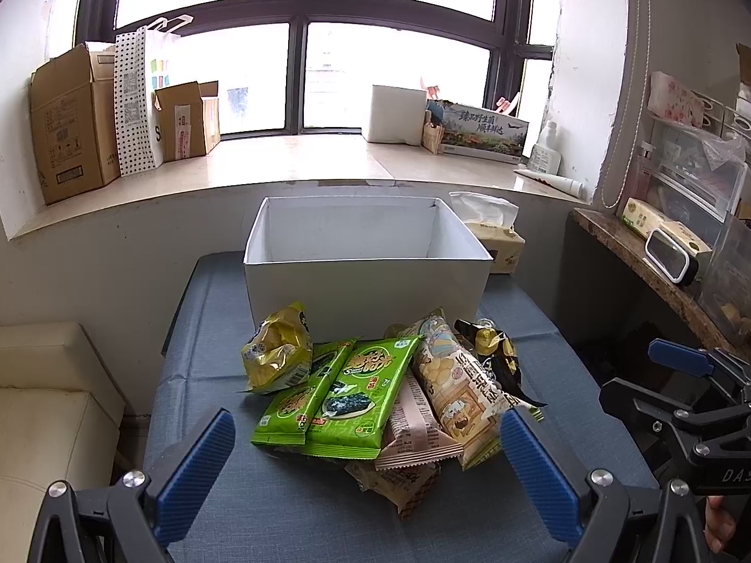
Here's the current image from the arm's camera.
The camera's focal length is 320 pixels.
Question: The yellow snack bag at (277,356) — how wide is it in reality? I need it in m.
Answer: I'd put it at 0.076m.

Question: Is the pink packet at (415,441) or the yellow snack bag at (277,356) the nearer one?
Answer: The pink packet sits closer.

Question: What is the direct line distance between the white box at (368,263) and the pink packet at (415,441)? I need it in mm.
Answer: Estimated: 189mm.

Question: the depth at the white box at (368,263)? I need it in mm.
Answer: 341mm.

